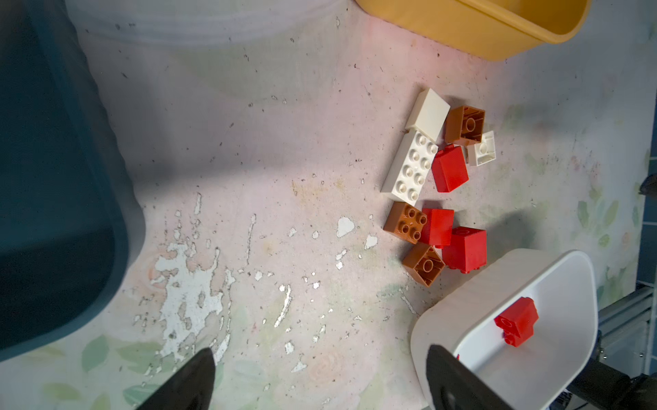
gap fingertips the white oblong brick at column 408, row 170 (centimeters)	18.5
